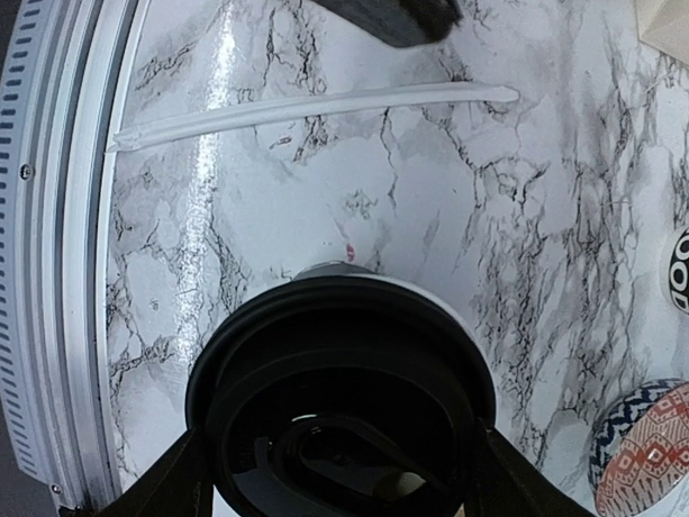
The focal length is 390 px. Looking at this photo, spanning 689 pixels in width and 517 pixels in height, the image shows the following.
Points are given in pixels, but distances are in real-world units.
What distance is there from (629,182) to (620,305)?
0.084 m

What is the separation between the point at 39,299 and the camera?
0.212m

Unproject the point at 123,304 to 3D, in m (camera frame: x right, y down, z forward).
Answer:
(-0.136, 0.029, 0.211)

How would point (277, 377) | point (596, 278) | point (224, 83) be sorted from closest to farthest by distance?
point (277, 377) < point (224, 83) < point (596, 278)

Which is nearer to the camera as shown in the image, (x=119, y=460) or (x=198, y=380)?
(x=198, y=380)

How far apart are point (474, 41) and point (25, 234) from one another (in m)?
0.315

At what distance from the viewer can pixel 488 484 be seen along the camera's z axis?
0.079 m

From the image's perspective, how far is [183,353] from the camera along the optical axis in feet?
0.712

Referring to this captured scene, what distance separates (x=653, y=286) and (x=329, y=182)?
24.1cm

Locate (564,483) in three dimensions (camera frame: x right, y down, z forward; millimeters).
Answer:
(183, 185, 247)

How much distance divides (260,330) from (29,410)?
0.294 metres

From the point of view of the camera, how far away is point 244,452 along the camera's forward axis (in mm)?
87

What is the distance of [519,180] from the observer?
0.205m

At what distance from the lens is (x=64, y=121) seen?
0.631ft

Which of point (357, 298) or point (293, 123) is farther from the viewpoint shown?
point (293, 123)

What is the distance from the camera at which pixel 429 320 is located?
93mm

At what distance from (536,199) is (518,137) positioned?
0.123ft

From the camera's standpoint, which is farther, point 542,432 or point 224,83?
point 542,432

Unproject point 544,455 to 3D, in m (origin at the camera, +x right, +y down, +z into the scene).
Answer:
(0.151, 0.148, 0.239)

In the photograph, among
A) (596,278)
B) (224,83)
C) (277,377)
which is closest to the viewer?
(277,377)

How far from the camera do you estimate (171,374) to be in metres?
0.220

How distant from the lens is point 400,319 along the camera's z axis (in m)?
0.093

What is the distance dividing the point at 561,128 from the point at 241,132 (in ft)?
0.615
